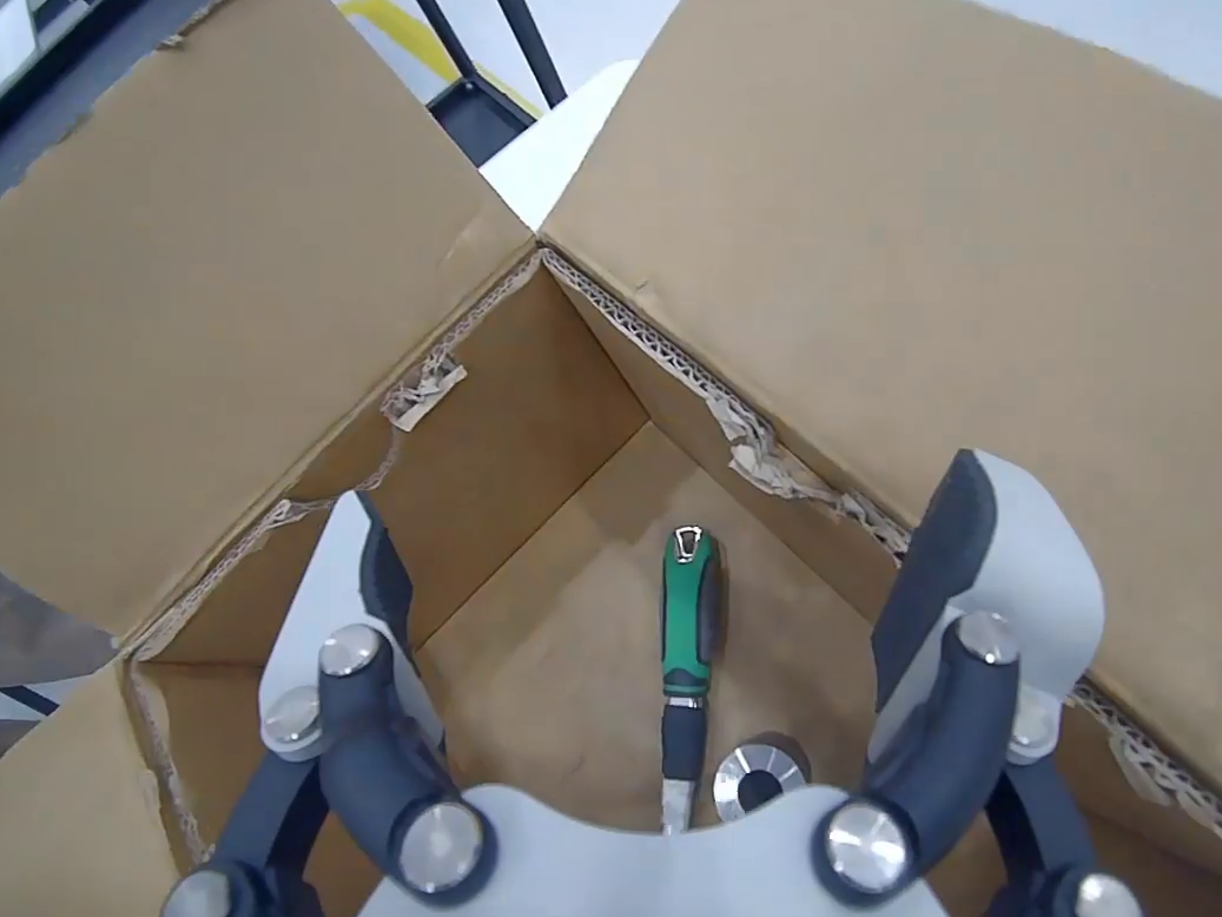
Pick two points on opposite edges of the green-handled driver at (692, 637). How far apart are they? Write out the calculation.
Actual span: about 13.0 cm
Endpoints: (692, 526), (692, 807)
Apparent span = 807 - 526 = 281 px
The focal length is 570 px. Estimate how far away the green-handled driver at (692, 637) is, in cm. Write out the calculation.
Distance from the camera = focal length * actual span / apparent span = 570 * 13.0 / 281 = 26.4 cm
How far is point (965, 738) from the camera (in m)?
0.062
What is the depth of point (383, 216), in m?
0.192
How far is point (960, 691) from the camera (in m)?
0.067
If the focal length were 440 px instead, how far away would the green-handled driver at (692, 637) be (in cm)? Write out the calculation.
Distance from the camera = focal length * actual span / apparent span = 440 * 13.0 / 281 = 20.4 cm
